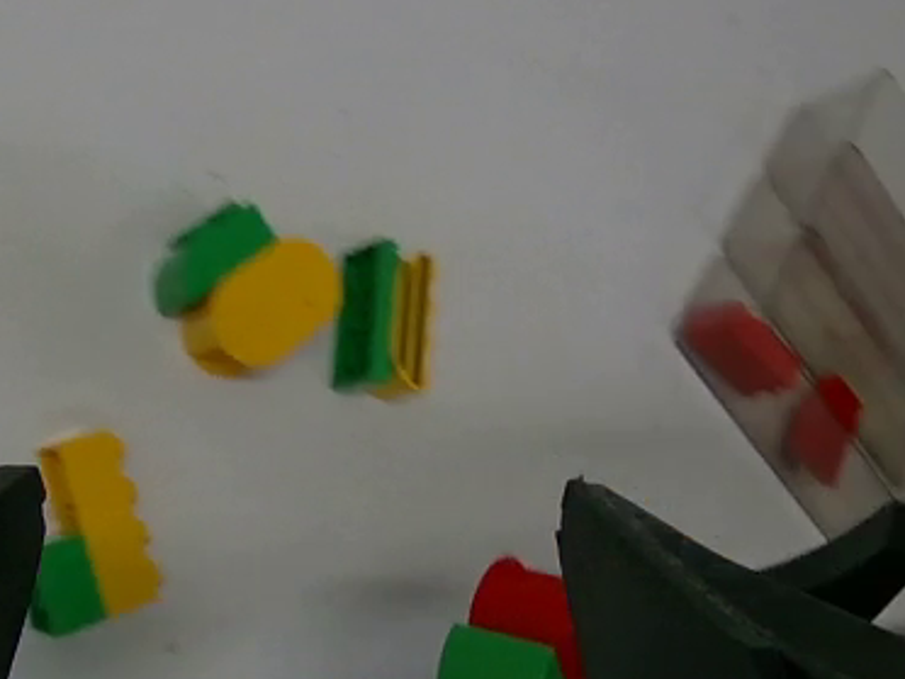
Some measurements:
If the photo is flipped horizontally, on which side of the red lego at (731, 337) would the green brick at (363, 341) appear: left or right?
Right.
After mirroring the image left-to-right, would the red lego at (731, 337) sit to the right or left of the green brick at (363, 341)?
Left.
